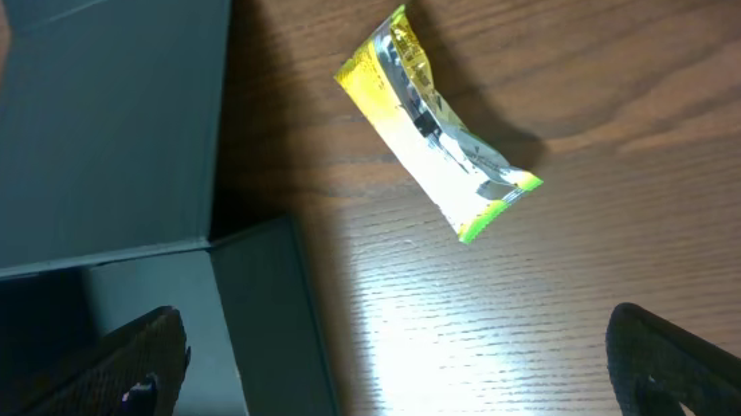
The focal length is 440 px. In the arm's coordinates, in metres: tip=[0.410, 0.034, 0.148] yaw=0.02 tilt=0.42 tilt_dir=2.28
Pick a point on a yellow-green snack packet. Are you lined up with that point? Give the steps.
Yellow-green snack packet: at (471, 183)
Going straight down, the gripper lands at: (462, 219)
Gap right in the picture ≈ 0.005 m
Gap up in the picture ≈ 0.020 m
Picture right, in the arm's axes = (cos(yaw), sin(yaw)) = (cos(0.02), sin(0.02)) = (1.000, 0.020)
Picture up, in the arm's axes = (-sin(yaw), cos(yaw)) = (-0.020, 1.000)
Move = gap right × picture right + gap up × picture up = 0.005 × (1.000, 0.020) + 0.020 × (-0.020, 1.000) = (0.005, 0.020) m
Target = tip + move = (0.410, 0.034) + (0.005, 0.020) = (0.415, 0.054) m
Distance to move = √(0.005² + 0.020²) = 0.021 m
Lined up (within 0.02 m)? 0.021 ≥ 0.02, so no
